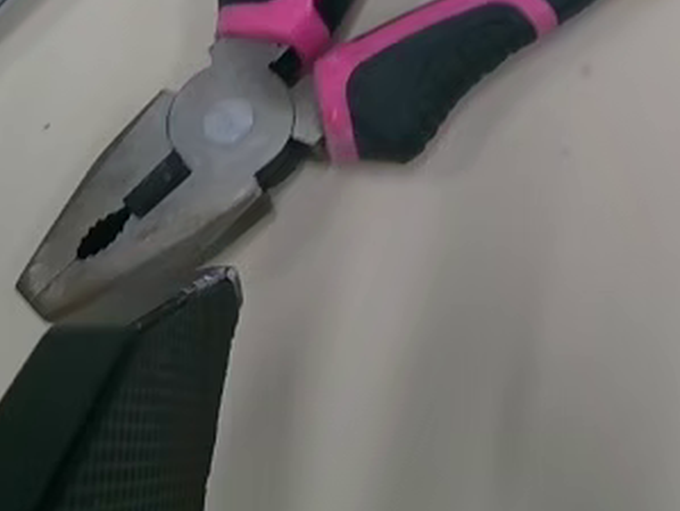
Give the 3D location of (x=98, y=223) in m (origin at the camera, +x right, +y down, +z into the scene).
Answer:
(-0.038, -0.005, 0.151)

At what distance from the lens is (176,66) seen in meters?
0.18

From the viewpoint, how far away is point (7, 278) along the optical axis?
0.555 feet

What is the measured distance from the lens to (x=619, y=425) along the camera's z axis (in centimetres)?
14.5

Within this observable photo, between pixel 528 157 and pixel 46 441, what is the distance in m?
0.11

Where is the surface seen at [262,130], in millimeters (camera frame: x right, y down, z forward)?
(-12, -21, 151)

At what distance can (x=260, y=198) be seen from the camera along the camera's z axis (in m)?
0.15

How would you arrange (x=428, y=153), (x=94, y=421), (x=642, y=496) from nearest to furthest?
(x=94, y=421) → (x=642, y=496) → (x=428, y=153)

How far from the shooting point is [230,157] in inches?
5.92

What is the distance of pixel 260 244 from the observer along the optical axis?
162 millimetres

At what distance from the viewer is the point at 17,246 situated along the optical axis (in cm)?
17.1

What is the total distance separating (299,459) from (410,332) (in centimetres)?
2.8

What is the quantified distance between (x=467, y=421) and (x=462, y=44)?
0.206ft

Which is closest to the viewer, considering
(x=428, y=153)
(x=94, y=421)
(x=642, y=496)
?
(x=94, y=421)

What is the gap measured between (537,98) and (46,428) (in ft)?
0.39

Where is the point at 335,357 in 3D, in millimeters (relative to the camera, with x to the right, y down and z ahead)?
(0, 17, 156)

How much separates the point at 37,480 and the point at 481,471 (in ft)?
0.31

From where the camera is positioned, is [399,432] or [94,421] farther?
[399,432]

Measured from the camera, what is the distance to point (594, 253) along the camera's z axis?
153 mm

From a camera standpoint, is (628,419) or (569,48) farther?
(569,48)

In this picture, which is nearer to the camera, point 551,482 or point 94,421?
point 94,421

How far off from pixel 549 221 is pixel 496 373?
2.9 centimetres

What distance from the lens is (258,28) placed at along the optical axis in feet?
0.50
